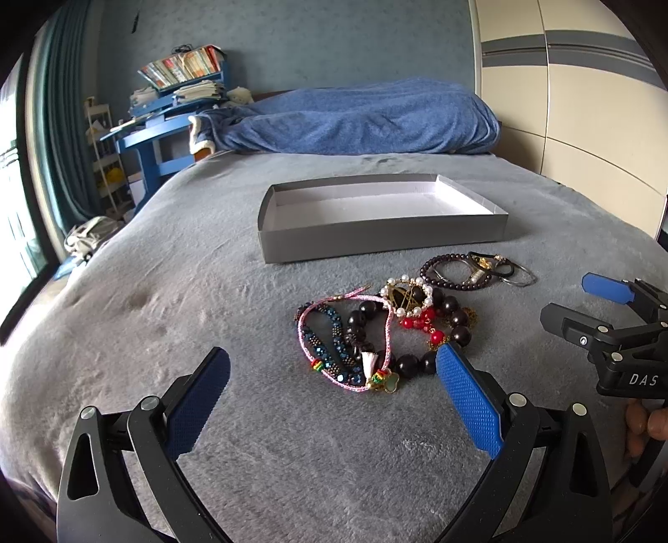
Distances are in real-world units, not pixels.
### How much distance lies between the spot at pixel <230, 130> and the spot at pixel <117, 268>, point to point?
about 90.7 centimetres

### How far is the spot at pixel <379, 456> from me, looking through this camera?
about 10.0 centimetres

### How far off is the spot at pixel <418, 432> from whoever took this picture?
about 10.8 centimetres

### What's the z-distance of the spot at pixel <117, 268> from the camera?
about 24.8 centimetres

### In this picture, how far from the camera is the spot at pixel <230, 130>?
about 90.4 centimetres

